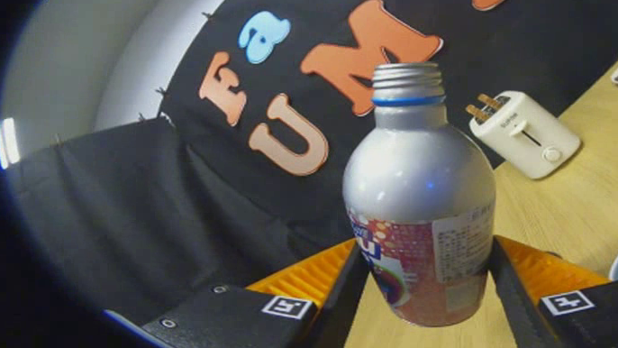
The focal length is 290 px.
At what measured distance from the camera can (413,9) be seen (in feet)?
2.261

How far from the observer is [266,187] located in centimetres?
135.9

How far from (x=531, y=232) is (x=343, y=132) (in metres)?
0.764

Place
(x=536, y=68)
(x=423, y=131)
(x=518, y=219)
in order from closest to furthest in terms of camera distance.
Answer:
(x=423, y=131), (x=518, y=219), (x=536, y=68)

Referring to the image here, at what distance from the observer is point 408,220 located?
9.6 cm

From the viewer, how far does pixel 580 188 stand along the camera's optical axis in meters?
0.294

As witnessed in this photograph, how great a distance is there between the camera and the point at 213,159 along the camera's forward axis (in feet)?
4.703

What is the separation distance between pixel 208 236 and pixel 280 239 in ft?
1.135

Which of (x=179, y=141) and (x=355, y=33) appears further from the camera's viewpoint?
(x=179, y=141)

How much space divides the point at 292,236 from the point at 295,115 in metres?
0.650

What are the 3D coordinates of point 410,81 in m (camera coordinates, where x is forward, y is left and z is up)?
(0.094, -0.034, 0.037)

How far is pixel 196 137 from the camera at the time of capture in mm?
1448

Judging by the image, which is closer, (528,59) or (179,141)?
(528,59)

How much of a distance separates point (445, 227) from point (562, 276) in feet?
0.167

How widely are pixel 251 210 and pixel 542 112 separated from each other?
1.281 m

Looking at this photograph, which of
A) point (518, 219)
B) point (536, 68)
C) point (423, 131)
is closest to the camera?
point (423, 131)

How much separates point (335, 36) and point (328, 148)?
1.507 ft

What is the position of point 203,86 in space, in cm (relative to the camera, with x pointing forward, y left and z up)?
(131.4, 54.2, 44.4)

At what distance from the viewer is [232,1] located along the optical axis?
1.050m

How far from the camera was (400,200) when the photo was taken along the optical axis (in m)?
0.096

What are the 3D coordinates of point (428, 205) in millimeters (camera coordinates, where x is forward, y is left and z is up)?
(92, -39, -13)

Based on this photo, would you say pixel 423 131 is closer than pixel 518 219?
Yes

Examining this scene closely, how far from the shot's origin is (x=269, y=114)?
117.0 cm
